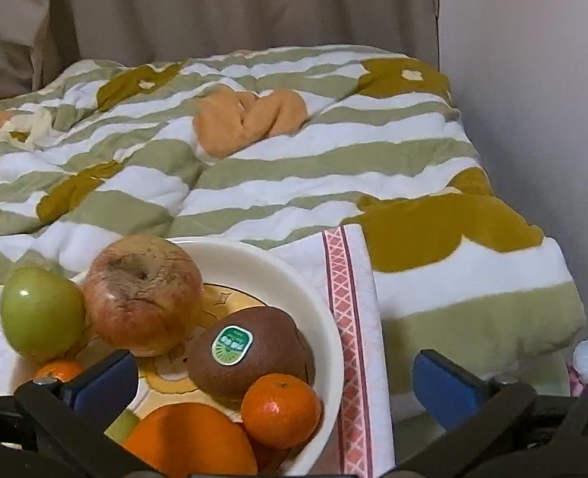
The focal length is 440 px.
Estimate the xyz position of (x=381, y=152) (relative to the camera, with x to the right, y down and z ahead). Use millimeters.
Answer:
(144, -142, 712)

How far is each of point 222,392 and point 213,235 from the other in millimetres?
421

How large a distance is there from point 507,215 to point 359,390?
307 mm

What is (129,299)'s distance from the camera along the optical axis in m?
0.223

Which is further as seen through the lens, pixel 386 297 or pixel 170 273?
pixel 386 297

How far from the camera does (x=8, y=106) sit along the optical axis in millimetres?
1069

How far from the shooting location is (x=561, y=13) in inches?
22.07

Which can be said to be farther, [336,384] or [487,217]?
[487,217]

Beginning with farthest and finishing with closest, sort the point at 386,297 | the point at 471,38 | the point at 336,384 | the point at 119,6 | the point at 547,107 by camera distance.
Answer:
the point at 119,6 > the point at 471,38 > the point at 547,107 > the point at 386,297 > the point at 336,384

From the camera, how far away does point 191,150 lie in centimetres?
74.7

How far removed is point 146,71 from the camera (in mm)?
1119

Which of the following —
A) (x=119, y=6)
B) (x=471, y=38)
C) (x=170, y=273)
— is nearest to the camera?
(x=170, y=273)

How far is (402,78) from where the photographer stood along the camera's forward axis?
914 millimetres

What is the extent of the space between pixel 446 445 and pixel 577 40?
28.46 inches

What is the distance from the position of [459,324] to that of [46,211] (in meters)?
0.668

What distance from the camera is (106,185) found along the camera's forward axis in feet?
2.172

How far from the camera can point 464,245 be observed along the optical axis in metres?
0.422

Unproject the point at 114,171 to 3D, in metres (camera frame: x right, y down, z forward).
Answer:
(-0.323, -0.124, 0.754)

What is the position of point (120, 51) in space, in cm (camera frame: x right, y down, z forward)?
(-54.3, -60.0, 124.7)

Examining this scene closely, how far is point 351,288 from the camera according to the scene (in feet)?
0.968

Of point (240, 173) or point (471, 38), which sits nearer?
point (240, 173)

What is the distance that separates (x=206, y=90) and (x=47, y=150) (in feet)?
1.261

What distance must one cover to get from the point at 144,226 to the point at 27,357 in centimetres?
42.6
